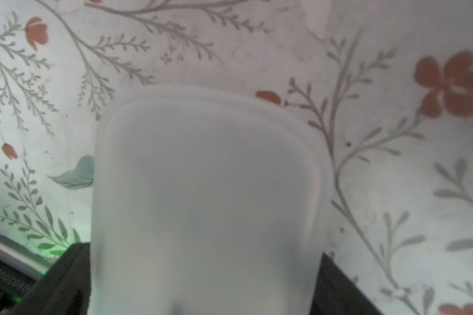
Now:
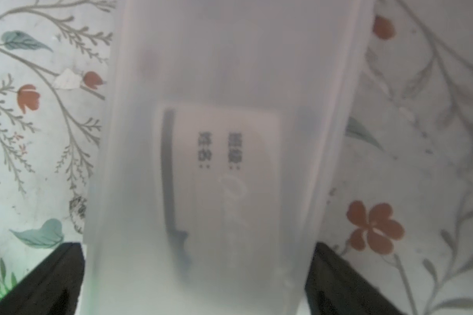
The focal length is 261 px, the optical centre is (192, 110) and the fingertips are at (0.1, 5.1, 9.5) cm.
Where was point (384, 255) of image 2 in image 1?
[469, 117]
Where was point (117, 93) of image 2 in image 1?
out of view
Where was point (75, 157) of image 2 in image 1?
[94, 85]
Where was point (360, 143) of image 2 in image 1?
out of view
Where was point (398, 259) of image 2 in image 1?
out of view
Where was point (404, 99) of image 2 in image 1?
out of view
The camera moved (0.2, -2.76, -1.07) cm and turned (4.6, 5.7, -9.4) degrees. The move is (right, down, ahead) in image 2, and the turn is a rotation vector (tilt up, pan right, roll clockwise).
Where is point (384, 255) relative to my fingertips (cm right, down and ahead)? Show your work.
Match in image 1: (469, 117)
Lens distortion: small, but non-square pixels can throw off triangulation
Estimated depth ~ 9.3 cm
Right of the camera ~ 6.9 cm
Down from the camera ~ 4.8 cm
From the fingertips = (right, down, depth) - fingertips = (6.9, 4.8, 9.3) - (0.1, 5.1, 9.5) = (6.8, -0.3, -0.2) cm
Would the fingertips close on that exact spot? no
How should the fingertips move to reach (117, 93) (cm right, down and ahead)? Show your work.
Match in image 1: out of view, so can't triangulate
Estimated depth ~ 10.6 cm
Right of the camera = (x - centre x) * depth / focal length = (117 - 192) * 10.6 / 261 = -3.0 cm
Down from the camera = (y - centre y) * depth / focal length = (93 - 110) * 10.6 / 261 = -0.7 cm
From the fingertips = (right, down, depth) - fingertips = (-3.0, -0.7, 10.6) - (0.1, 5.1, 9.5) = (-3.1, -5.8, 1.1) cm
Would the fingertips close on that exact spot? no
